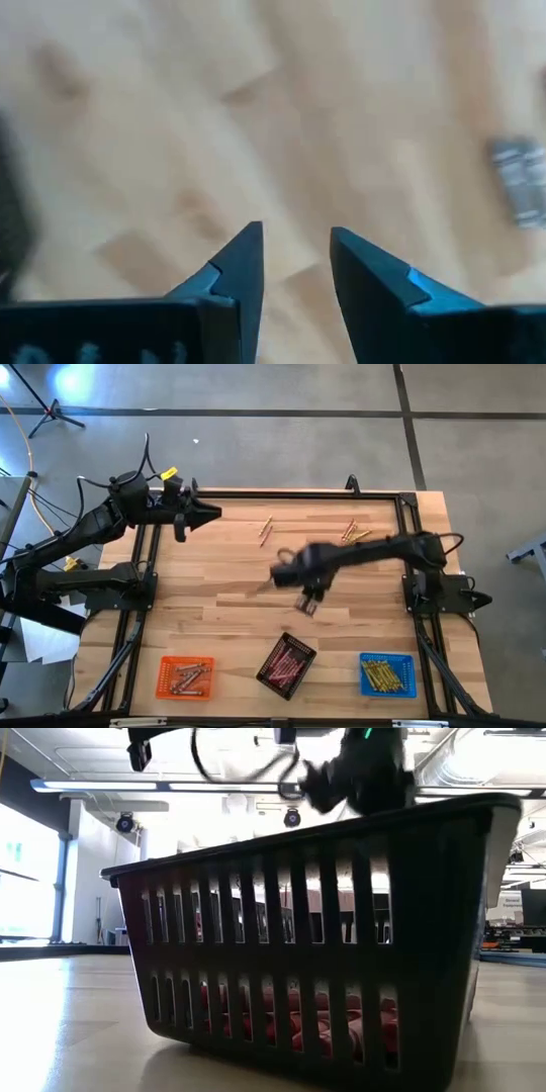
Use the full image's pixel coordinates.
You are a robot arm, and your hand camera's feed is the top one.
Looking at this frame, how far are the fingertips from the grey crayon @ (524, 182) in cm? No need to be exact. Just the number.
23
